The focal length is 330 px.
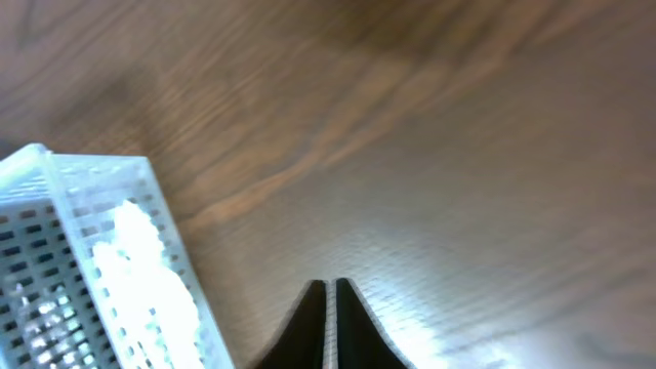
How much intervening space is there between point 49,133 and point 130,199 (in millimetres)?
126

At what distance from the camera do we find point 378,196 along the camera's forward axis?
237 millimetres

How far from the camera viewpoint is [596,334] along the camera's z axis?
0.213 metres

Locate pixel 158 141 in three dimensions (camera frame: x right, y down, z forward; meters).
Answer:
(-0.140, -0.035, 0.278)

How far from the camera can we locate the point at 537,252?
8.46 inches

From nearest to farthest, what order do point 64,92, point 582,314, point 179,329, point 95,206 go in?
point 582,314 → point 95,206 → point 179,329 → point 64,92

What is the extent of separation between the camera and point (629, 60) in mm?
189

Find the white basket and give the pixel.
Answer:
(62, 226)

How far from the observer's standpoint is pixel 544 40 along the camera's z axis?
0.198 metres

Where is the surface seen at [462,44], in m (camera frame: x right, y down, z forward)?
(0.088, -0.088, 0.210)

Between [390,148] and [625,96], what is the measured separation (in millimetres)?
138

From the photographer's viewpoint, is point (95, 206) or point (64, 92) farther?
point (64, 92)

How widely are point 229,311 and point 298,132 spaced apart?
0.537 ft

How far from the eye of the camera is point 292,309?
26.7cm

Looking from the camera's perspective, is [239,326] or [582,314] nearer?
[582,314]

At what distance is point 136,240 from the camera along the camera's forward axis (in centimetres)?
25.8

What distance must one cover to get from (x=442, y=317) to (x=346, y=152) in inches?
5.37

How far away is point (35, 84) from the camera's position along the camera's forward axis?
304mm
